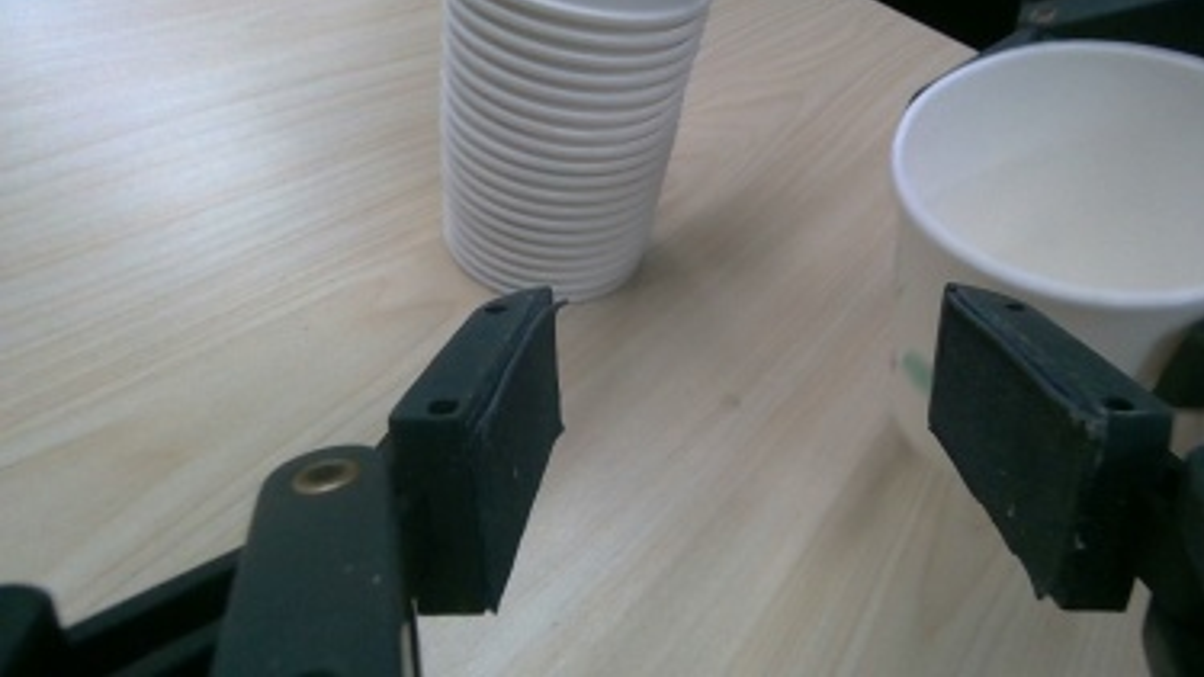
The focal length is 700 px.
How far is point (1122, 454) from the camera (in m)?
0.063
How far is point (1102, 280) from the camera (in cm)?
15.7
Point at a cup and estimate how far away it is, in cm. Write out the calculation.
Location: (1122, 187)
Edge pixels: (1032, 45), (1158, 375)
Size in the image = √((1158 − 1032)² + (375 − 45)²) = 353 px
Physical size ≈ 7.1 cm
Distance from the camera = focal length × physical size ÷ size in the image = 700 × 7.1 ÷ 353 = 14.1 cm
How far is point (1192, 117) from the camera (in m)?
0.141
